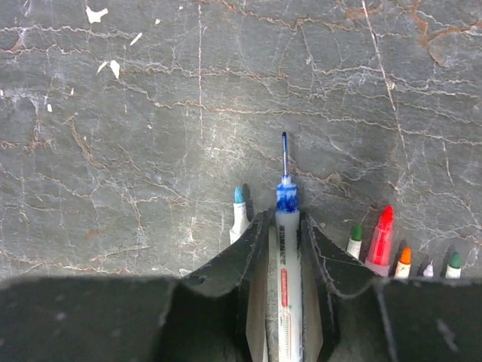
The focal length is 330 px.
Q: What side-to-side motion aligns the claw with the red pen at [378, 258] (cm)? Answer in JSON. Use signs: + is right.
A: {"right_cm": 4.1}
